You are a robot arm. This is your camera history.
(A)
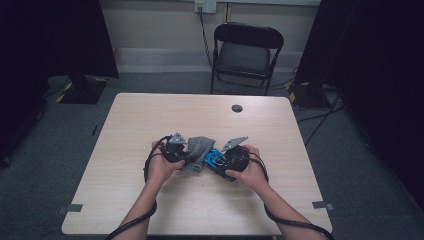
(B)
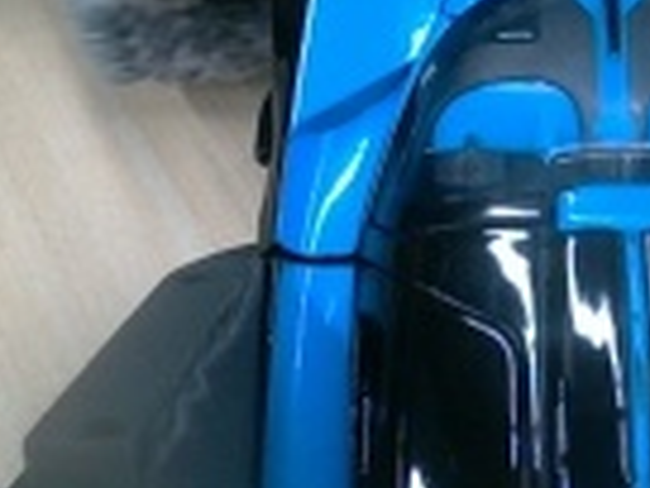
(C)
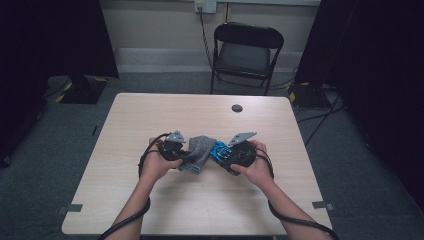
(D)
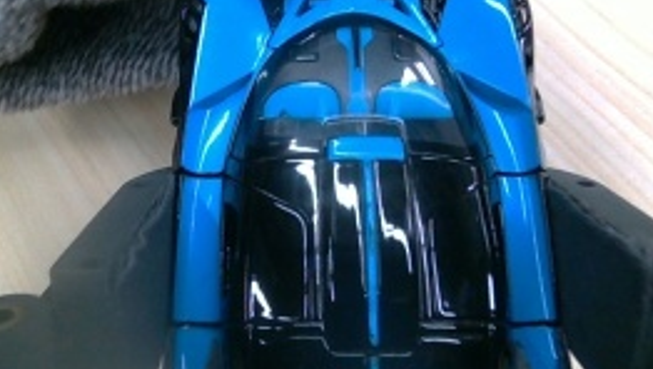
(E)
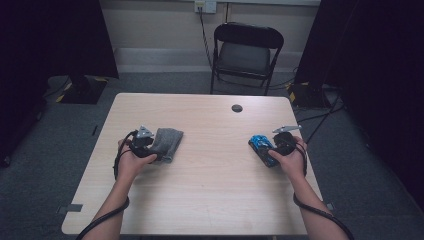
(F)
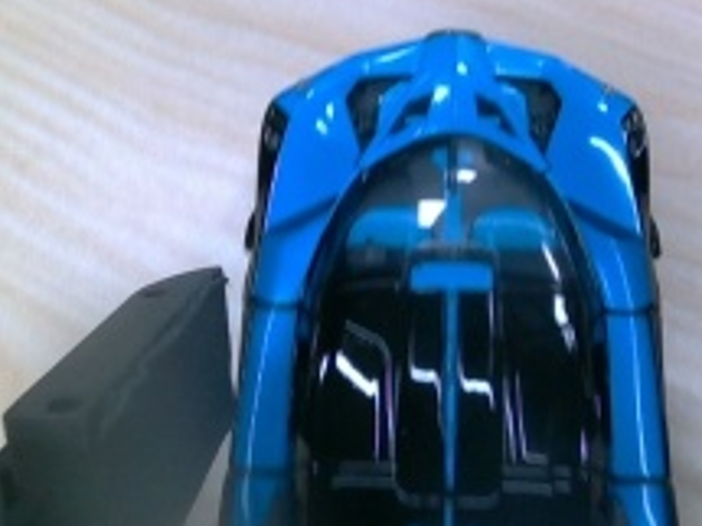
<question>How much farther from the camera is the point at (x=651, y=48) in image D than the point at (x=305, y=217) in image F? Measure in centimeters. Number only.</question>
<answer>9.6</answer>
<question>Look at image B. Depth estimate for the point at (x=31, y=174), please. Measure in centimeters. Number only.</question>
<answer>15.6</answer>
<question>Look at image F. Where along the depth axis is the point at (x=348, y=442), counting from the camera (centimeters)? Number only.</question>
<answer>8.0</answer>
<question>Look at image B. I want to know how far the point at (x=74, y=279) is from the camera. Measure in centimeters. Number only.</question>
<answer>14.8</answer>
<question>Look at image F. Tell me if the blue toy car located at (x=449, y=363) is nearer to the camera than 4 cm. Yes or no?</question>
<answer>no</answer>
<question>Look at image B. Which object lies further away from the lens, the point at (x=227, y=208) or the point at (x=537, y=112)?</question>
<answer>point at (x=227, y=208)</answer>
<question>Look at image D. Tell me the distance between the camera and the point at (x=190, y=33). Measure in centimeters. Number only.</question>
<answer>9.1</answer>
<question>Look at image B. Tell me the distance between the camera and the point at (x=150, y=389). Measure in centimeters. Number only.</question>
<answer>7.1</answer>
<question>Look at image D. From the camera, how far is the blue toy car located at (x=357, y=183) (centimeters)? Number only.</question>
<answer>7.9</answer>
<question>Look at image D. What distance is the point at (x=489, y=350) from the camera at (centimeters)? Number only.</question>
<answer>7.9</answer>
